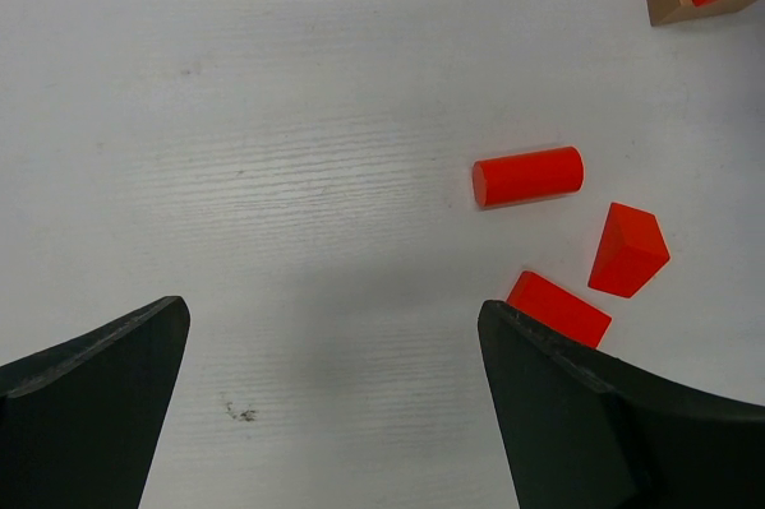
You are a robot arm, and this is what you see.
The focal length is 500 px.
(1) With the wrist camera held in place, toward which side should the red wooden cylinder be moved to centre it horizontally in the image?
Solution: Left
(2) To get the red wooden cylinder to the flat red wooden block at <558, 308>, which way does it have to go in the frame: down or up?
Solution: Down
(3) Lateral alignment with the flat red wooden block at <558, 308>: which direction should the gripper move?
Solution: Right
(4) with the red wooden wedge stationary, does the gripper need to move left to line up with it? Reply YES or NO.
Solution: NO
